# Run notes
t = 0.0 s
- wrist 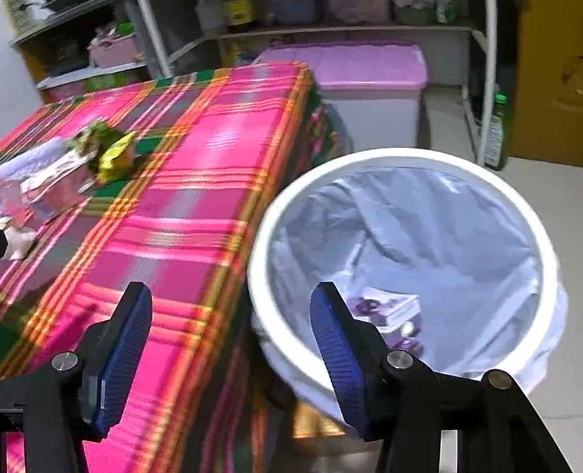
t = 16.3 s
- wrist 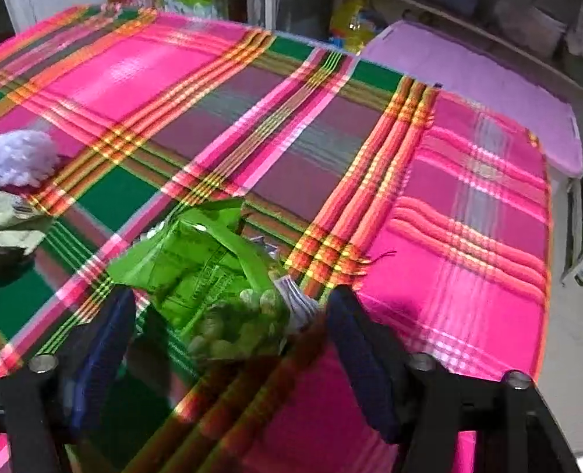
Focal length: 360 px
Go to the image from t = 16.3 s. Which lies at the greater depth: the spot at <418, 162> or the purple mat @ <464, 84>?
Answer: the purple mat @ <464, 84>
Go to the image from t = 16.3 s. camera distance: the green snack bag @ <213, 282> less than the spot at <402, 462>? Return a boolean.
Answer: false
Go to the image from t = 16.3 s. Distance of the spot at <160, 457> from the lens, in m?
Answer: 0.106 m
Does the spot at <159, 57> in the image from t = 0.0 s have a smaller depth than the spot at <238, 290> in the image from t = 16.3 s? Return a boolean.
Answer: false
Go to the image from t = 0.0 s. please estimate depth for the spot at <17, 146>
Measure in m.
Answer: 0.483 m
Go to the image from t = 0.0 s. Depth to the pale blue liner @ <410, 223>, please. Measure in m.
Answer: 0.369 m
